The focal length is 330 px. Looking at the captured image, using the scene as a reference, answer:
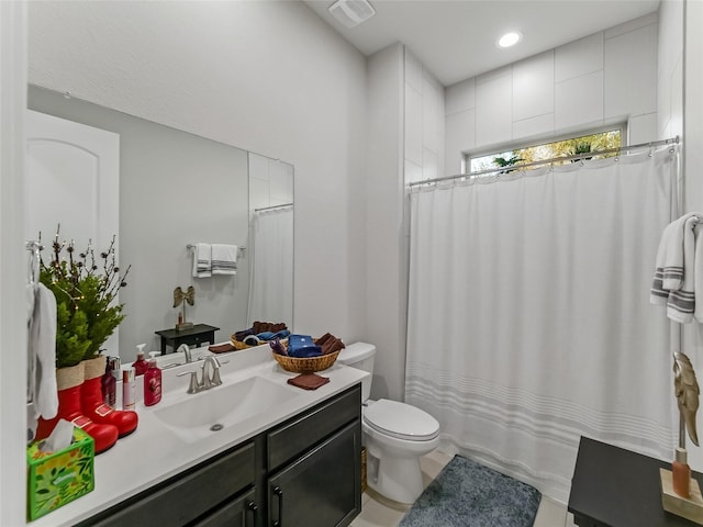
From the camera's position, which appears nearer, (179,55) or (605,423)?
(179,55)

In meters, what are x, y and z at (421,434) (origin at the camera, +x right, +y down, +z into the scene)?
(0.37, 0.92, 1.78)

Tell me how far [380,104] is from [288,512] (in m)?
2.55

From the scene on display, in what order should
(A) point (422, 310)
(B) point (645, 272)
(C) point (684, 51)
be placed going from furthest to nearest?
1. (A) point (422, 310)
2. (B) point (645, 272)
3. (C) point (684, 51)

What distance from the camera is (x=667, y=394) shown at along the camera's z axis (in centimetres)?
165

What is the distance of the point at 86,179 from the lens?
1.20 meters

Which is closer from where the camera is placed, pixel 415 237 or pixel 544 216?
pixel 544 216

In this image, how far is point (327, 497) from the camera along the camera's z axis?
1445mm

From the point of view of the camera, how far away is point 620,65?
225cm

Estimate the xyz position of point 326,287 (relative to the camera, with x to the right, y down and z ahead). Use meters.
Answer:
(-0.17, 0.16, 2.25)

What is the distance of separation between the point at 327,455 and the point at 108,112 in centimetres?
165

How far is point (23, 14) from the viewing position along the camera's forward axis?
0.61 m

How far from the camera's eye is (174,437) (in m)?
1.07

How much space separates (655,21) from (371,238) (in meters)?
2.29

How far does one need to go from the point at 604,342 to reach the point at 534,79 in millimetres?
2018

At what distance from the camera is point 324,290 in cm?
223

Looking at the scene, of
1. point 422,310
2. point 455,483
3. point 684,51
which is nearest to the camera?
point 684,51

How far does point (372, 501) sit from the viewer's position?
1.90m

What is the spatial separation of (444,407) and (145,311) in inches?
78.2

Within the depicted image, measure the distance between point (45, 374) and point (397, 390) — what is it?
7.06ft

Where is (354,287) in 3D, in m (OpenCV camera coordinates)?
(0.02, 0.18, 2.48)

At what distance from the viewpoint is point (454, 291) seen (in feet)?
7.61
